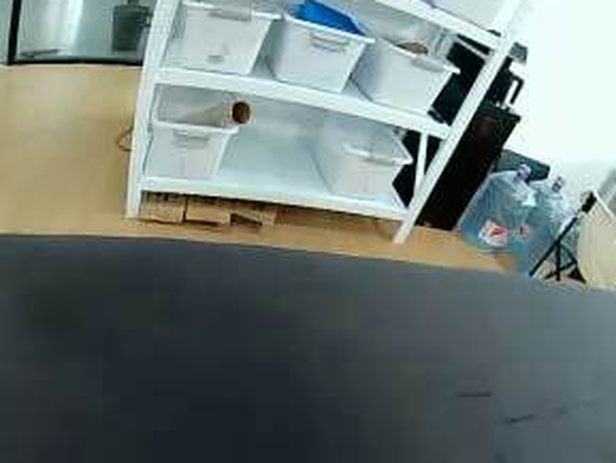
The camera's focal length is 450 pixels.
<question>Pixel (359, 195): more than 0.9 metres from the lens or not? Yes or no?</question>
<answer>Yes</answer>
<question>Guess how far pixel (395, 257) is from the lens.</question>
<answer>1.82 metres</answer>
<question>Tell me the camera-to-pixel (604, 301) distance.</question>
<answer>0.63 metres</answer>
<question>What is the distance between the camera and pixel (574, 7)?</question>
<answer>1.85 metres</answer>
